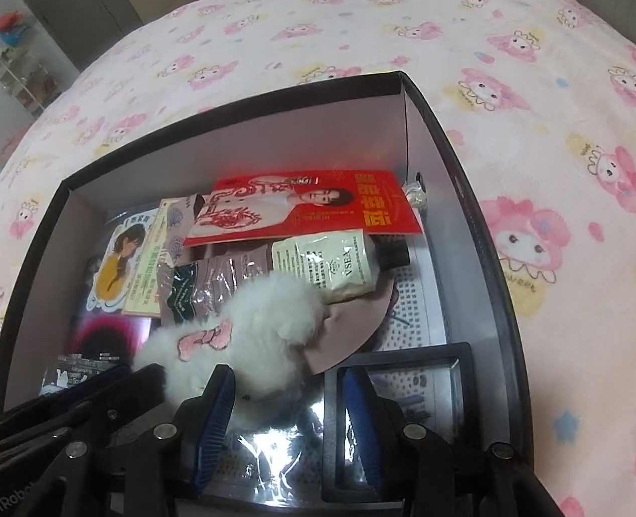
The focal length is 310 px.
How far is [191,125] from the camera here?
0.189 metres

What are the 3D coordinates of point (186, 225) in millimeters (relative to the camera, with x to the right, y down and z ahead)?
(-87, -24, 194)

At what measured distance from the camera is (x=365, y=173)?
222 millimetres

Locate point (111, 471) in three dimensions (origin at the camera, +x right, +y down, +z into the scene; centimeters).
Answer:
(-5.2, 5.3, 5.2)

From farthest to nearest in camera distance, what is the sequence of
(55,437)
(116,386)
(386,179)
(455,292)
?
(386,179) > (455,292) > (116,386) > (55,437)

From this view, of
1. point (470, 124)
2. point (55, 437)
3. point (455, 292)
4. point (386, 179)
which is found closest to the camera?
point (55, 437)

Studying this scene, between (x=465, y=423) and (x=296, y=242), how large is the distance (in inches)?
4.71

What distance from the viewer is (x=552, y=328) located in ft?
0.496

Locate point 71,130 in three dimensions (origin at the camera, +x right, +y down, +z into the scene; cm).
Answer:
(-52.3, -30.5, 47.8)

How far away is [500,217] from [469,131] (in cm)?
9.7

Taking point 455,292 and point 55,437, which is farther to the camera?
point 455,292

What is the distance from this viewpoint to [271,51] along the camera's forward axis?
1.316 ft

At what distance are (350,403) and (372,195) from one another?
13.2 centimetres

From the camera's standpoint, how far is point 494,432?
0.286 feet

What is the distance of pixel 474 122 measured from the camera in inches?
9.67

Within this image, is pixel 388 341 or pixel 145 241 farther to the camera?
pixel 145 241

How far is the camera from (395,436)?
0.241 ft

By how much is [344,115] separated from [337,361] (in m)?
0.151

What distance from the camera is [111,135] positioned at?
396 mm

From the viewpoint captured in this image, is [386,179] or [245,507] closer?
[245,507]

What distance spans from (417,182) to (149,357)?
0.653ft

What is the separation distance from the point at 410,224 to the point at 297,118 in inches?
3.92

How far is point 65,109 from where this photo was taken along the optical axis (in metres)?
0.536
